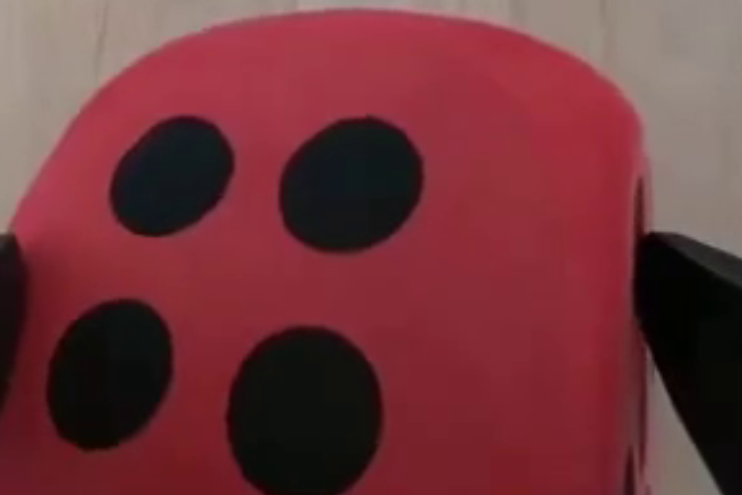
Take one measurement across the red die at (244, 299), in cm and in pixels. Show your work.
Real span ≈ 6.8 cm
Opposite edges: (29, 299), (627, 299)
Span in the image = 627 - 29 = 598 px
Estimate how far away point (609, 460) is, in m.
0.081
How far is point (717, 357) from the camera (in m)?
0.090
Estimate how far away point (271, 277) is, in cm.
9.3
